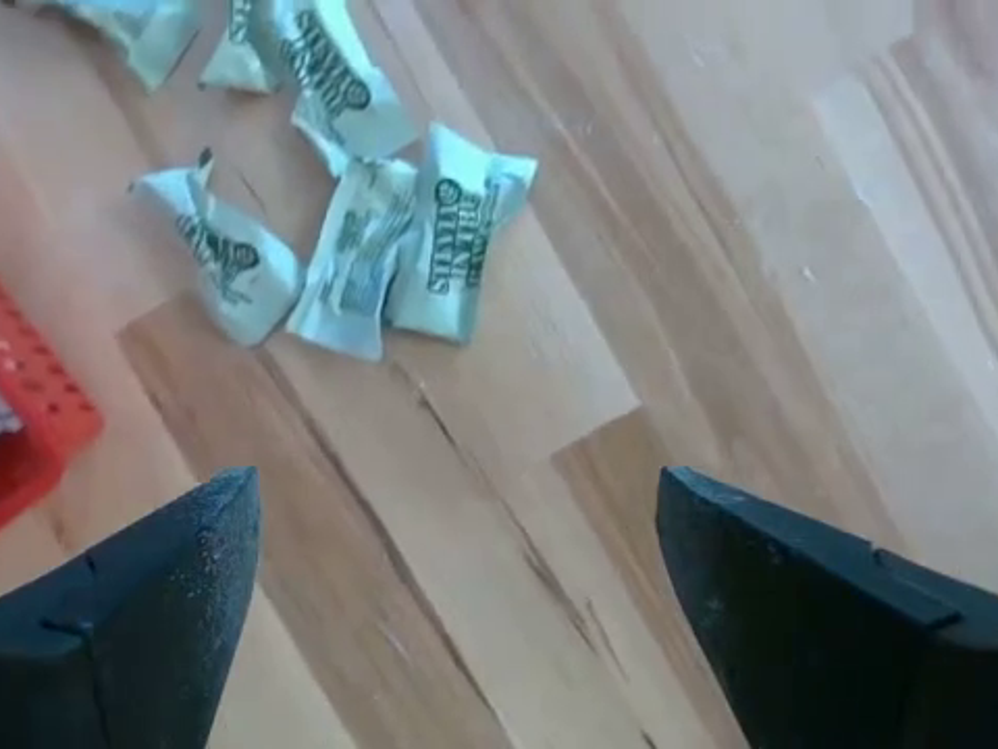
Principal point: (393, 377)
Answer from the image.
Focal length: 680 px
1. Using the camera's axis convention (x right, y down, z forward), give the vector in cm that goes from the gripper's fingertips to the packet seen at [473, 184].
(1.0, -7.5, 9.0)
